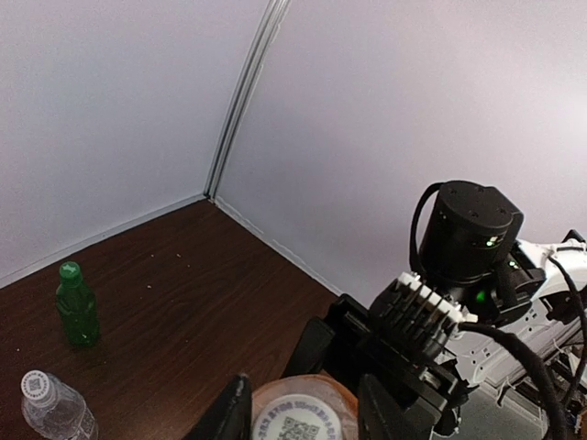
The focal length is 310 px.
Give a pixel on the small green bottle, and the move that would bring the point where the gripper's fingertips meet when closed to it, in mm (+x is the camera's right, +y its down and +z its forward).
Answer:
(76, 307), offset (-306, 53, 241)

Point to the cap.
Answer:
[303,426]

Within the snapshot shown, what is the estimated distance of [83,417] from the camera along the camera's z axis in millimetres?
228

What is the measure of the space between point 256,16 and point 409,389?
2.542 feet

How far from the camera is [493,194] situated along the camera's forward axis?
0.645ft

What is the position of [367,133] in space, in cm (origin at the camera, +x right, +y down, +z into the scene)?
(14.4, -21.1, 64.7)

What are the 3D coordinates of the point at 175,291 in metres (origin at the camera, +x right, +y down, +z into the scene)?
(-0.245, 0.122, 0.560)

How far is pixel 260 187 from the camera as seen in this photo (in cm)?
82.7

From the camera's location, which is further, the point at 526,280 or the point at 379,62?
the point at 379,62

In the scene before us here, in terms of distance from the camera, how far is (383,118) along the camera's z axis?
2.030ft

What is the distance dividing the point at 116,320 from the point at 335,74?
2.189ft

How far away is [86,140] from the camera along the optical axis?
0.446 metres

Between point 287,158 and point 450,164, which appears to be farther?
point 287,158

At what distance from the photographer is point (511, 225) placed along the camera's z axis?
0.183 m

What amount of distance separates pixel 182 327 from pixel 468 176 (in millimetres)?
627

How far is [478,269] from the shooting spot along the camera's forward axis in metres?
0.189

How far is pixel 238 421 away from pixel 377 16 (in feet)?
2.356

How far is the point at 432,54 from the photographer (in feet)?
1.715
